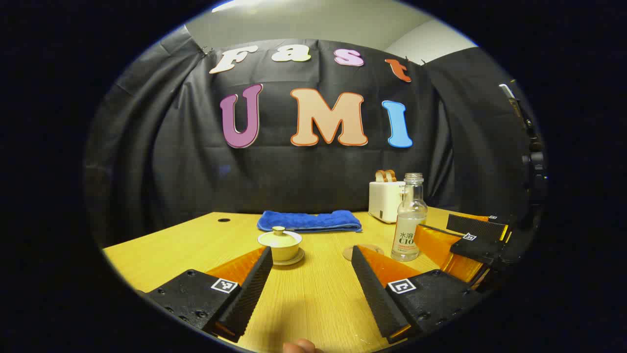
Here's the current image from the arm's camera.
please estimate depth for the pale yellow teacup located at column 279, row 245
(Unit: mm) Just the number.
242
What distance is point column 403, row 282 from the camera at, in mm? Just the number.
63
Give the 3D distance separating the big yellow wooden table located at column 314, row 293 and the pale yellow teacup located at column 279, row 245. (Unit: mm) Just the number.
109
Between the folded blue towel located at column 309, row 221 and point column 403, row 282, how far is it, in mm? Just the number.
421
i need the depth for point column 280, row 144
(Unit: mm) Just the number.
629
